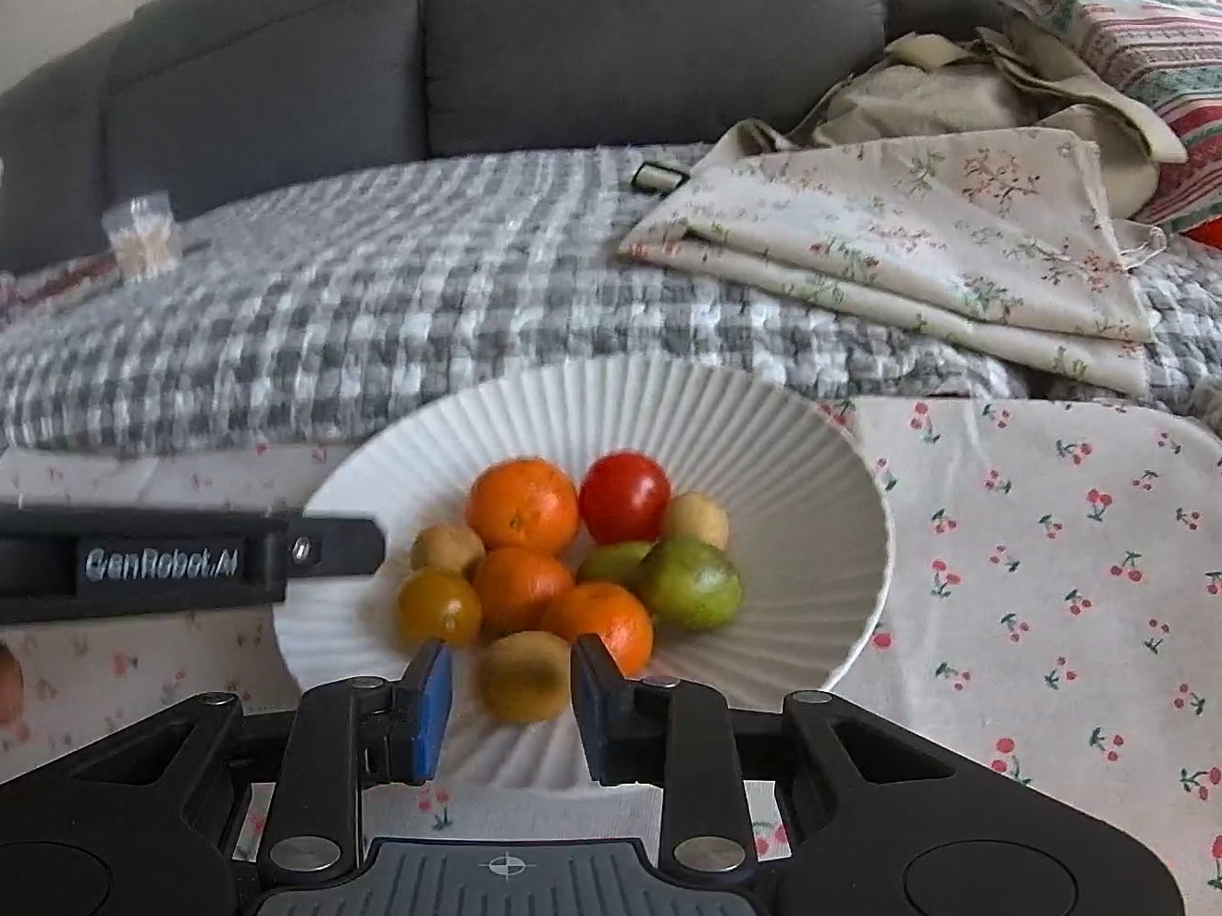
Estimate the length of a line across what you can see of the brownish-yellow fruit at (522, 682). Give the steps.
True size ≈ 2.6 cm
Endpoints: (522, 633), (522, 725)
Apparent size = 725 - 633 = 92 px
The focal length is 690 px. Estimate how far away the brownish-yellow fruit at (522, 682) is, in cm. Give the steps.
Distance from the camera = focal length · true size / apparent size = 690 · 2.6 / 92 = 19.5 cm
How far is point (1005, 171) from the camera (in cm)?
33.8
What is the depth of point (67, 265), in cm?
94.4
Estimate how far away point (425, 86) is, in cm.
79.7
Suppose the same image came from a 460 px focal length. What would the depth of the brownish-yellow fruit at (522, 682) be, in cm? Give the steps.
Distance from the camera = focal length · true size / apparent size = 460 · 2.6 / 92 = 13.0 cm
